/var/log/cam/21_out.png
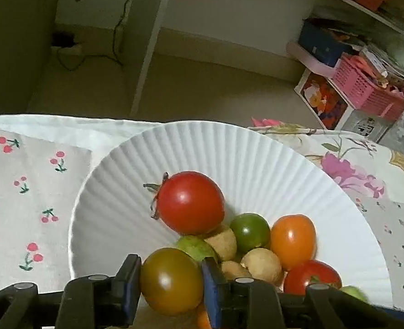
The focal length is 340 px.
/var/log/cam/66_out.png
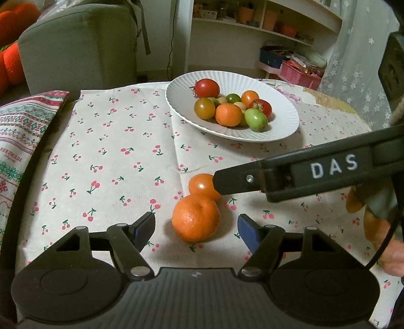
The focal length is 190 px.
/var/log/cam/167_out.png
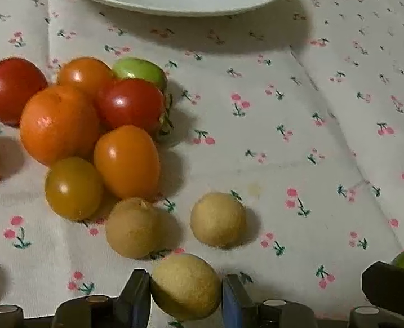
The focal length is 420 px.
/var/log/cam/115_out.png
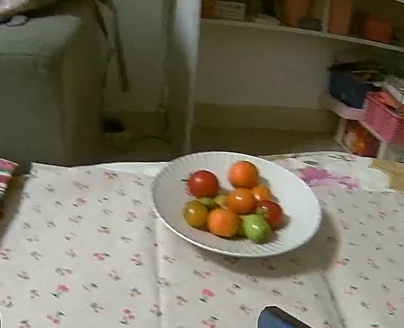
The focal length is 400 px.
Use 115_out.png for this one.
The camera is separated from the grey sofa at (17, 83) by 0.488 meters.
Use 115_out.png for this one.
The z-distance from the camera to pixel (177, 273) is 0.424 meters.
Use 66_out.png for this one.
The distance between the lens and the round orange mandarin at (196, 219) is 0.149 meters.
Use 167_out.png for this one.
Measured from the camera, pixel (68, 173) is 0.191 meters away.
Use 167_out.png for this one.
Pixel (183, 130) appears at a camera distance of 0.253 meters.
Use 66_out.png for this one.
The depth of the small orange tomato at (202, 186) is 0.178 meters.
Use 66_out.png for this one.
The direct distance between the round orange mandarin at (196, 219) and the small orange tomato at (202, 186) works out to 0.038 meters.
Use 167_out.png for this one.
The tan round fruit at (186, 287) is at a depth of 0.140 meters.
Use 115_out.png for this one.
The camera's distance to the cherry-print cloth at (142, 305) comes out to 0.380 meters.
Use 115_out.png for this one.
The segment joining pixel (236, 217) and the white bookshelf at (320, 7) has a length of 1.071 meters.
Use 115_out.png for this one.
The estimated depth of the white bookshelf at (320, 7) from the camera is 1.262 meters.
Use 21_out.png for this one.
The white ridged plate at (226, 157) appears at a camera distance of 0.253 meters.
